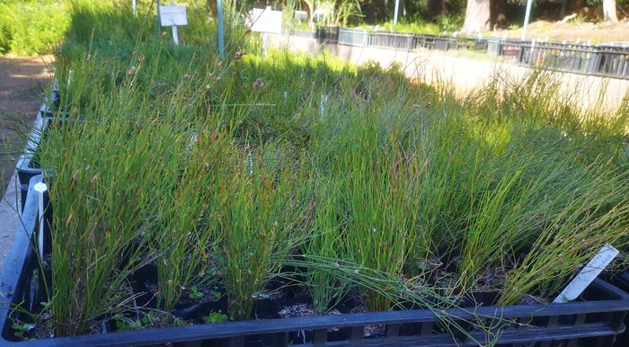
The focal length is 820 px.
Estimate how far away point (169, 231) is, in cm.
107.9
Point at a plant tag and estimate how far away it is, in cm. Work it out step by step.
Position in the image: (40, 236)
Edges: (40, 182), (40, 258)
Size in the image = 258 - 182 = 76 px
Physical size ≈ 9.7 cm
Depth = focal length * physical size / size in the image = 820 * 9.7 / 76 = 104.7 cm
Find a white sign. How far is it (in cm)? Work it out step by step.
Position in the image: (587, 274)
Edges: (558, 303), (614, 248)
Size in the image = sqrt((614 - 558)^2 + (303 - 248)^2) = 78 px
Physical size ≈ 10.8 cm
Depth = focal length * physical size / size in the image = 820 * 10.8 / 78 = 113.5 cm
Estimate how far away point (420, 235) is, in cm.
119.3
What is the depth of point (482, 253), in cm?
119.3
